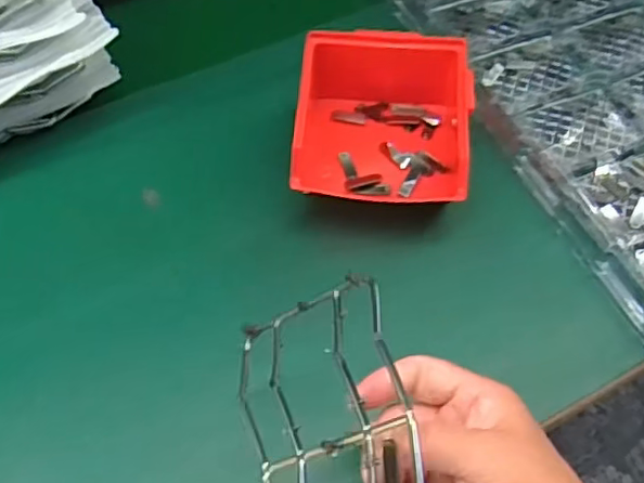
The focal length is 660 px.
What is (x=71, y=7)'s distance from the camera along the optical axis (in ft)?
1.523

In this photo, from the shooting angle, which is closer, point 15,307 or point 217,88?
point 15,307

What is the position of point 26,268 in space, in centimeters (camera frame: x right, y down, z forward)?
(-20.7, 1.9, 46.6)

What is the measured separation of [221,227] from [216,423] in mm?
145

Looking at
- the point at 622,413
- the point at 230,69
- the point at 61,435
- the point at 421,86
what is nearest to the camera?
the point at 61,435

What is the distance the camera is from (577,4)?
1.963ft

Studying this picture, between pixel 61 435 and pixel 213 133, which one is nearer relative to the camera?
pixel 61 435

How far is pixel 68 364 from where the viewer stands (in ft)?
1.423

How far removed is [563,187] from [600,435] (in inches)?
22.33

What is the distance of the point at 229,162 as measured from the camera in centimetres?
52.0

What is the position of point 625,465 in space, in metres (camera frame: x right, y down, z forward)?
(0.410, 0.303, 0.898)

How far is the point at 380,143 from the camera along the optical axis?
52.6 centimetres

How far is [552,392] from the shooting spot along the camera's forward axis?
0.427m

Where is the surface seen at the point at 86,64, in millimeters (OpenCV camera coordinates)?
(-189, -142, 531)

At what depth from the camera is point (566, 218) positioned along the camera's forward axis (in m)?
0.481

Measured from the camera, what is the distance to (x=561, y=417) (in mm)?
420

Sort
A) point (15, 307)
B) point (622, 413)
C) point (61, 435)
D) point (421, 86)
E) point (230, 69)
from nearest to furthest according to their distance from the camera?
point (61, 435)
point (15, 307)
point (421, 86)
point (230, 69)
point (622, 413)

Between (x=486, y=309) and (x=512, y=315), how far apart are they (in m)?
0.018

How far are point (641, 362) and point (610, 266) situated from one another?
0.217 ft

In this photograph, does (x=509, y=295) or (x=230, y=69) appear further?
(x=230, y=69)

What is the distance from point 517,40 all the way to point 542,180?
15.3cm

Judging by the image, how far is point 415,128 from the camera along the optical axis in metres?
0.539

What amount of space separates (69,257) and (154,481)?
172 mm
